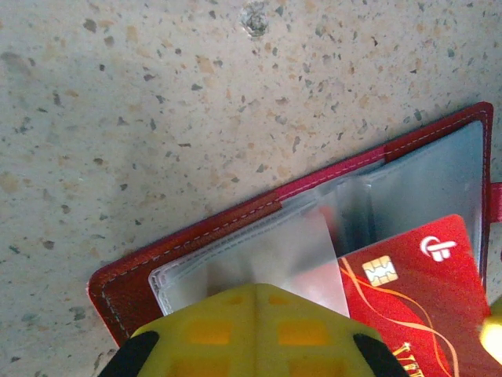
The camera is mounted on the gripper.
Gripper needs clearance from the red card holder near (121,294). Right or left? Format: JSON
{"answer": "right"}
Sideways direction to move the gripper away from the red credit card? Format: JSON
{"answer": "left"}
